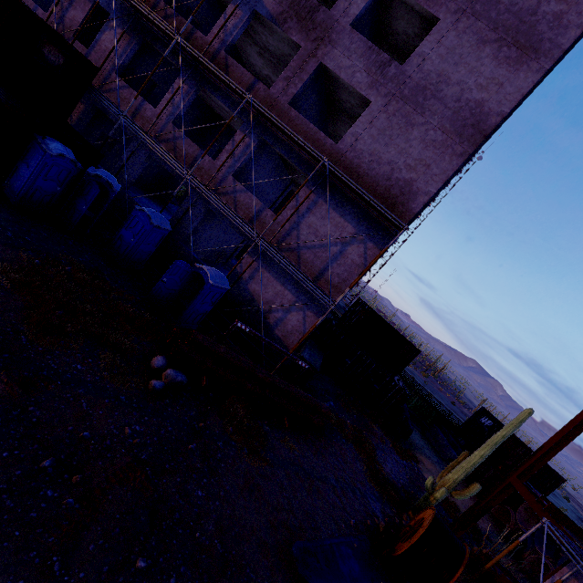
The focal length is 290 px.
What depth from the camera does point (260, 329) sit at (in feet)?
44.7

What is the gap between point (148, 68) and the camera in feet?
52.0

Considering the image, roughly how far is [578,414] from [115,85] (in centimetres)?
2551

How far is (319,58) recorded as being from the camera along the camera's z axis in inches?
498

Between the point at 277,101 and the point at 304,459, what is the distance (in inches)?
572

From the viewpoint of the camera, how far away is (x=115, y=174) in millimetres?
14261

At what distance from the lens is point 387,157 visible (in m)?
12.3

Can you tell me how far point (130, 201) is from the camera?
47.5 ft

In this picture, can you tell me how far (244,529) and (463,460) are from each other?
9.45m

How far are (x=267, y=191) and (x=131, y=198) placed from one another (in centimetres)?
804

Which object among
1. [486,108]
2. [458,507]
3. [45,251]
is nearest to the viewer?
[45,251]

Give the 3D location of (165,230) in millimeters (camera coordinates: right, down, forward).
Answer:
(-5172, -2533, 12020)

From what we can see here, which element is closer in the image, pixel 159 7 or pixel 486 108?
pixel 486 108

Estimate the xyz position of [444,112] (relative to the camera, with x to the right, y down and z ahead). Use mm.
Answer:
(6269, -7319, 11885)

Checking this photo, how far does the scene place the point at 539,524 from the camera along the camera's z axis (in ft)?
27.8

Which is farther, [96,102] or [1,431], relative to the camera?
[96,102]

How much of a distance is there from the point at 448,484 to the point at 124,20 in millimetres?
25167

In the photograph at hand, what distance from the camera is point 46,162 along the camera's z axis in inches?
378

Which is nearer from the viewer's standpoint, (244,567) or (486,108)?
(244,567)

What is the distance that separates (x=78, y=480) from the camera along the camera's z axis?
487cm

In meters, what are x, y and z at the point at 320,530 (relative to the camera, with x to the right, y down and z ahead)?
(0.78, 6.34, 7.77)

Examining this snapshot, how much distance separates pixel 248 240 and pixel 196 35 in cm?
984

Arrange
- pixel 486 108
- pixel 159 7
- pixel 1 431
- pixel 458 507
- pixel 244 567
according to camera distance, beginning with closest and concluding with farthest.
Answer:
pixel 1 431 → pixel 244 567 → pixel 486 108 → pixel 159 7 → pixel 458 507
